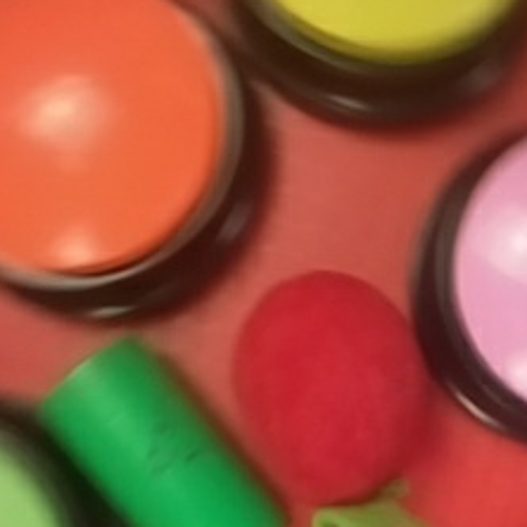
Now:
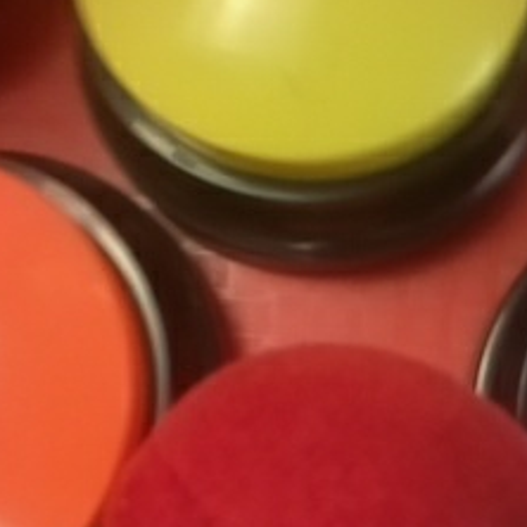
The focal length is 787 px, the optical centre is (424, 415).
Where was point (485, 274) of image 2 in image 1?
[451, 151]
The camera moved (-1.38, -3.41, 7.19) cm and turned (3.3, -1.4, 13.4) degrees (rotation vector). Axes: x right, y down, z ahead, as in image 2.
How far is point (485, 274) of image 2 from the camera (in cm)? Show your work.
In image 1: (451, 151)
Lens distortion: small
Corrected for the turn = (451, 151) rotated by (-3.3, 1.4, -13.4) degrees = (414, 199)
Shift in y = 199 − 274 = -75 px
Pixels from centre = 199 − 415 = -216 px
Depth = (focal length × move down − pixels from centre × move ahead) / shift = (787 × (-3.41) − (-216) × 7.19) / (-75) = (-2683.67 − (-1553.04)) / (-75) = -1130.63 / (-75) = 15.1 cm
